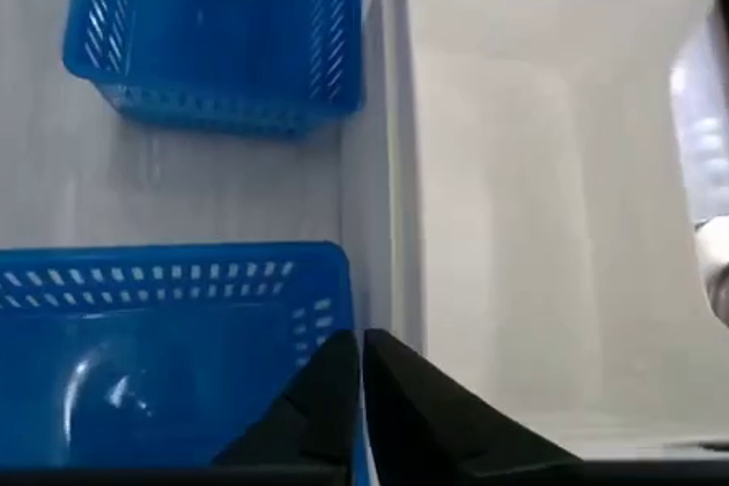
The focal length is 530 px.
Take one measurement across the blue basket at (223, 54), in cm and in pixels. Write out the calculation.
Real span ≈ 11.5 cm
Edges: (64, 57), (360, 57)
Span in the image = 360 − 64 = 296 px
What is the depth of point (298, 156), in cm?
26.6
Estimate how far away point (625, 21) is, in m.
0.243
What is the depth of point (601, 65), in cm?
26.9
